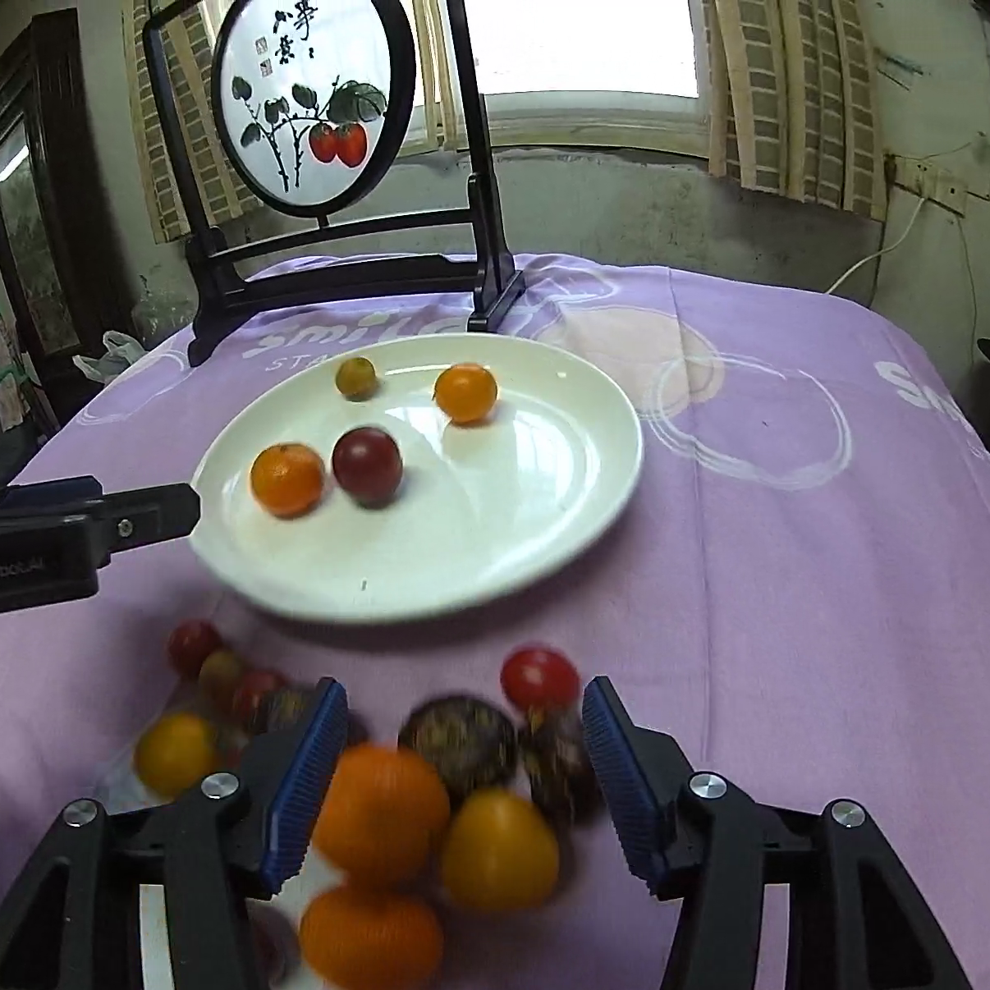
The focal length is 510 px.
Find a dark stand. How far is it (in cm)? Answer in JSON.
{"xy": [228, 301], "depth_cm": 50.6}
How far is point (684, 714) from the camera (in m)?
0.18
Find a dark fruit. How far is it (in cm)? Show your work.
Pixel: (365, 457)
Edges: (367, 427), (367, 506)
Span in pixels = 506 - 427 = 79 px
True span ≈ 4.2 cm
Depth = focal length × true span / span in pixels = 510 × 4.2 / 79 = 27.1 cm
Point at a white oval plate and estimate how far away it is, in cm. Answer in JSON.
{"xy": [497, 501], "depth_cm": 26.3}
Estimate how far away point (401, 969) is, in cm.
10.7
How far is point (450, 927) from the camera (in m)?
0.14
